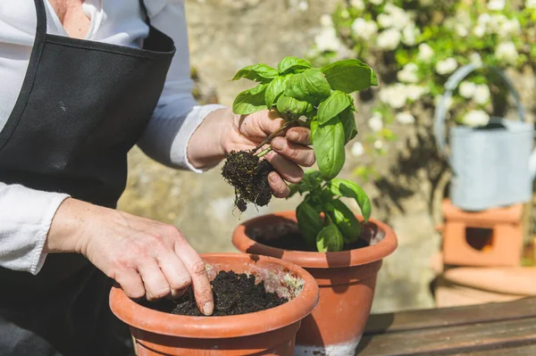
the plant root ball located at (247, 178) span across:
5.0 cm.
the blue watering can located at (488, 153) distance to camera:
215.7 cm.
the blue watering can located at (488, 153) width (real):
19.2 cm.
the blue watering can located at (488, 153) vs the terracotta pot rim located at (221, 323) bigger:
The blue watering can.
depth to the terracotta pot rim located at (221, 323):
92.2 cm.
